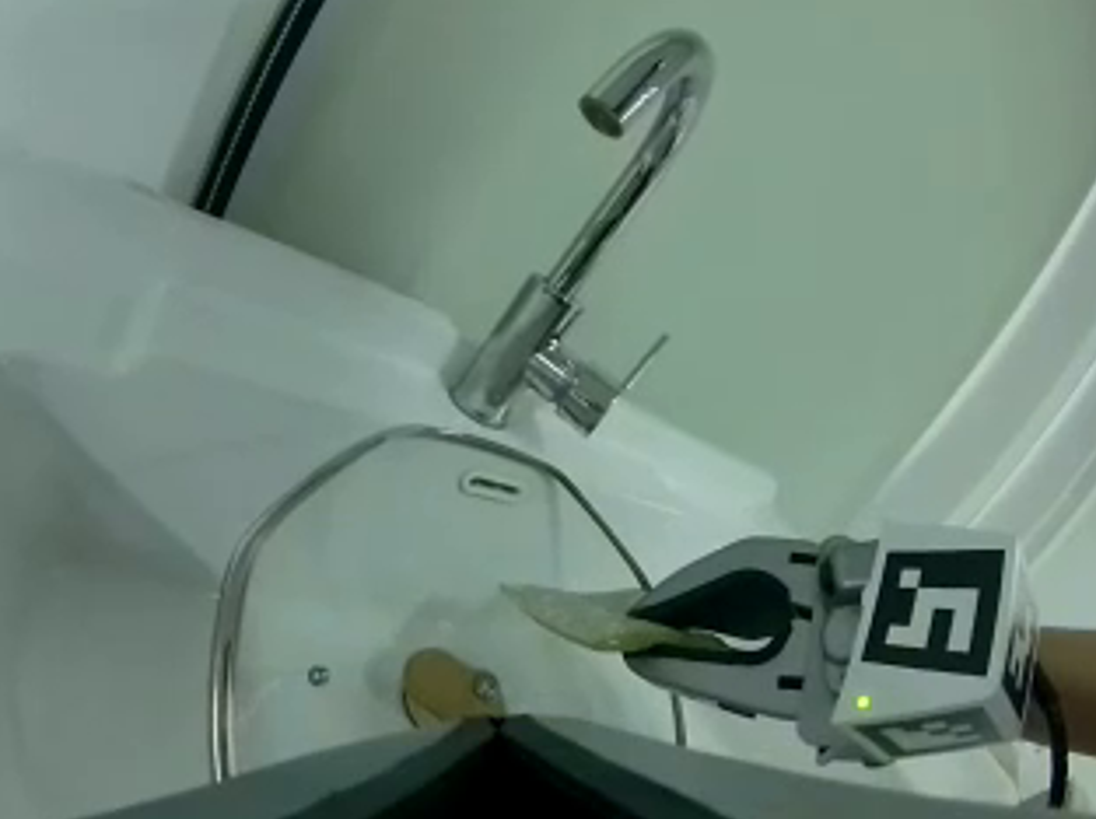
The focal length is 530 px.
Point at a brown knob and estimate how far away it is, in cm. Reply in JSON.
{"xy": [453, 684], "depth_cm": 29.9}
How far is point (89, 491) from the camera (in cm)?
24.3
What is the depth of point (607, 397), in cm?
35.4
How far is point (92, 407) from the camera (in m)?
0.229
